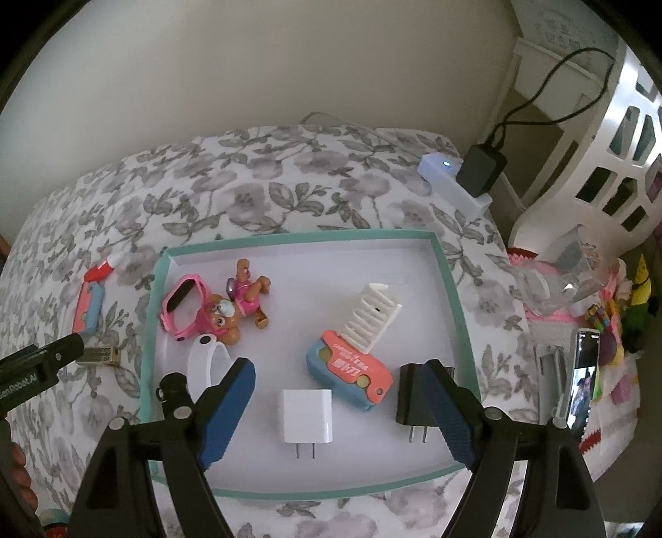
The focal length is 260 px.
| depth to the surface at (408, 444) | 0.188 m |
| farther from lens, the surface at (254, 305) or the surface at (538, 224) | The surface at (538, 224) |
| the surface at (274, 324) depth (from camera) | 0.231 m |
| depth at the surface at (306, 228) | 0.286 m |
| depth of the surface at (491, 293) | 0.260 m |
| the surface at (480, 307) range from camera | 0.252 m |
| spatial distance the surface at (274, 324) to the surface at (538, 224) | 0.366 m |
